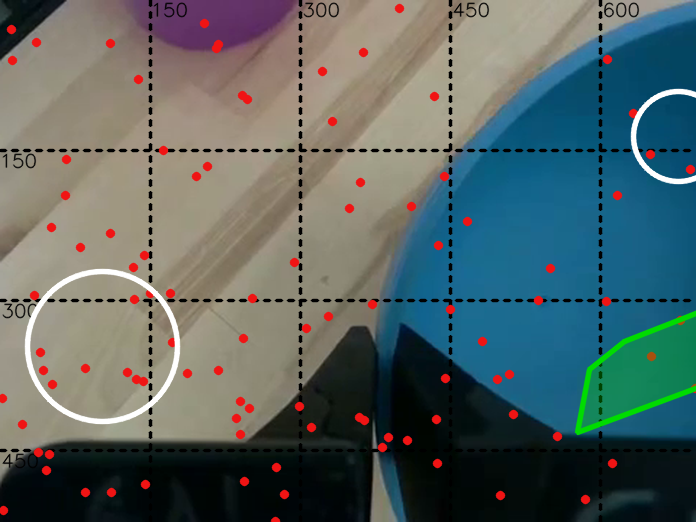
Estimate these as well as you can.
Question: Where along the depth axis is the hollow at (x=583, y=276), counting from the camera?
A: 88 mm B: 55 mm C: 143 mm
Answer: C

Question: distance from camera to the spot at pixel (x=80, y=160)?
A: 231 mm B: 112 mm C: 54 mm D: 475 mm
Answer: A

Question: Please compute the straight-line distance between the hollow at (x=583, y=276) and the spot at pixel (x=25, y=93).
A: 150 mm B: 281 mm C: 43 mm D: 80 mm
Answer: B

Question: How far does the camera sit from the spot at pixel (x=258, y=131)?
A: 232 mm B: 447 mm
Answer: A

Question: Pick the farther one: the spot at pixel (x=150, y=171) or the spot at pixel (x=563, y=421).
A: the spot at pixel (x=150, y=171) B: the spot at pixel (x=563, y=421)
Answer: A

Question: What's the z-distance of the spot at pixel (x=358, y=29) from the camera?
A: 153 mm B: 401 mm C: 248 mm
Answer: C

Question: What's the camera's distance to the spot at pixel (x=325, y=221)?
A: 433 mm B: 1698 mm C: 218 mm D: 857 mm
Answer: C

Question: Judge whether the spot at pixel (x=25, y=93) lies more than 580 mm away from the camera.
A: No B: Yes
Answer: A

